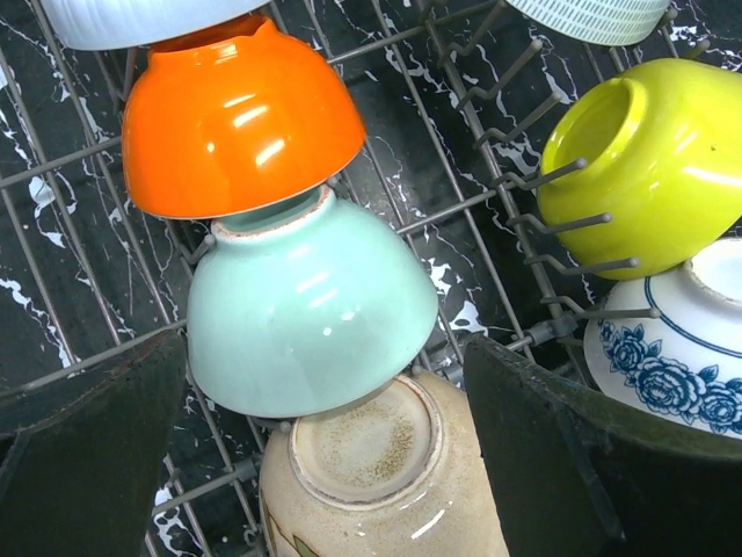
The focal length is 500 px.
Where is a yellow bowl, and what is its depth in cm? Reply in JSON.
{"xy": [676, 130], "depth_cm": 20.2}
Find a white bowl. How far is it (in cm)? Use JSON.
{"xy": [720, 366], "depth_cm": 19.5}
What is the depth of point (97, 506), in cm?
9.4
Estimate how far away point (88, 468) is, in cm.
9.1
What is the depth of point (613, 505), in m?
0.071
